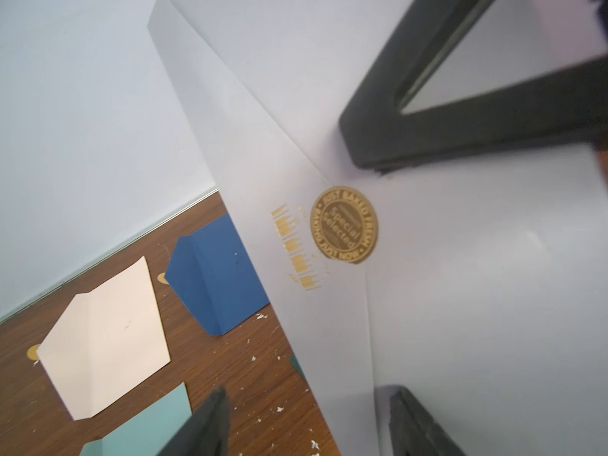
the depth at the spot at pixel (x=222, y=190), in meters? 0.110 m
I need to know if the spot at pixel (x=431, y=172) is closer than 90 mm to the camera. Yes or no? Yes
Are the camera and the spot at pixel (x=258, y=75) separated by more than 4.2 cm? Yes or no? Yes
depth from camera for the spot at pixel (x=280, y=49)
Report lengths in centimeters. 8.3 cm
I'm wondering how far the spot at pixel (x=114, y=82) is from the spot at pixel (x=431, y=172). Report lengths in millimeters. 511 mm
